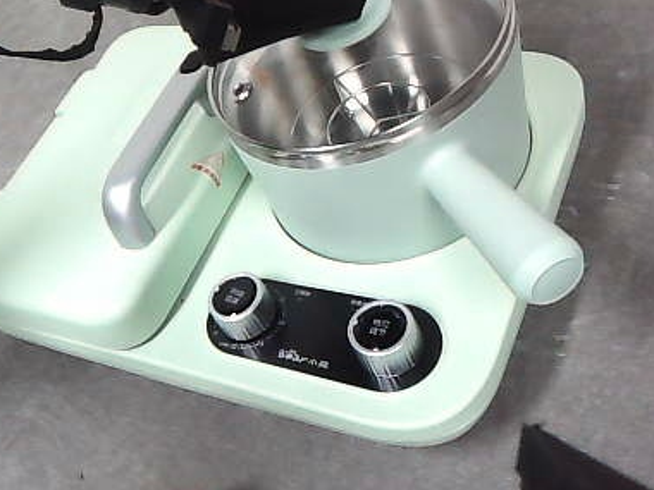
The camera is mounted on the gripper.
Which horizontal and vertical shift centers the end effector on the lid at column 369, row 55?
Adjust 68mm right and 30mm up.
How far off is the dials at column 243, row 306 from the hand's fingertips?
Estimated at 291mm.
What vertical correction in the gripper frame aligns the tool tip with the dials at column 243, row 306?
You'd move 97mm down.
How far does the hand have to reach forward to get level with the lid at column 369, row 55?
Around 306mm forward.
